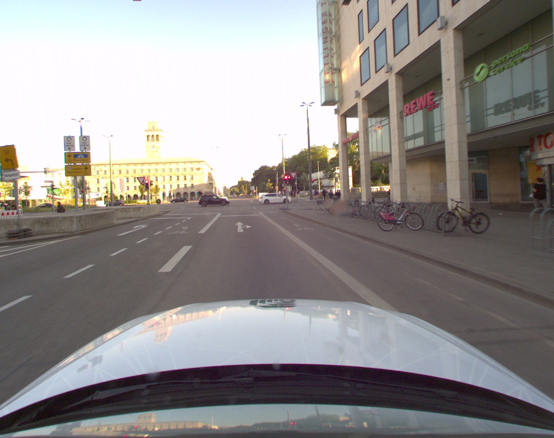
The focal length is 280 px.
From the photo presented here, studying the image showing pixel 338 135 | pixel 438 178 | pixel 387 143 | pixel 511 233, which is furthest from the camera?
pixel 338 135

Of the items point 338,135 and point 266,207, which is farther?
point 266,207

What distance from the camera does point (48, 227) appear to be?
38.3ft

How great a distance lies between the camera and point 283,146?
64.5 m

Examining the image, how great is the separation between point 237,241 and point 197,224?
6624mm

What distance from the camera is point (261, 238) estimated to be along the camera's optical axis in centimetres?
996

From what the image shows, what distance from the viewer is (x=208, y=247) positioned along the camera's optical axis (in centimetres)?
847

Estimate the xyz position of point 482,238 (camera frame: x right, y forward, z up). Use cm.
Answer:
(611, 872, -55)

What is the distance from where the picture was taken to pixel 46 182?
24993 millimetres

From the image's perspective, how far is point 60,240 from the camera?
10.3 metres

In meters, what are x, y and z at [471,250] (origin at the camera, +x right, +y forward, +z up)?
(4.54, 6.87, -0.71)

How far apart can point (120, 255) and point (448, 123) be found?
612 inches

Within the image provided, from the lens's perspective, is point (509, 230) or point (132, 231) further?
point (132, 231)

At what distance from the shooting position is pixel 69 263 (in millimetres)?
6645

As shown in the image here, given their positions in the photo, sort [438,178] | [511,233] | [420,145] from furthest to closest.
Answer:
1. [438,178]
2. [420,145]
3. [511,233]

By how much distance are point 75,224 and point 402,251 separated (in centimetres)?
1256

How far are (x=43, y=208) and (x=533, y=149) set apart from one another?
6908 centimetres

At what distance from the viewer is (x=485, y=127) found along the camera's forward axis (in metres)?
16.0

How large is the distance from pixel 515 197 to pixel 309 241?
2096 centimetres

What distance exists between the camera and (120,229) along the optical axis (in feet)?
45.0

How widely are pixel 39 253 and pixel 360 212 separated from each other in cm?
1368

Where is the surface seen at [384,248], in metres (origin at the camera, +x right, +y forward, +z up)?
(2.89, 7.90, -0.76)

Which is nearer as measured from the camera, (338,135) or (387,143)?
(387,143)
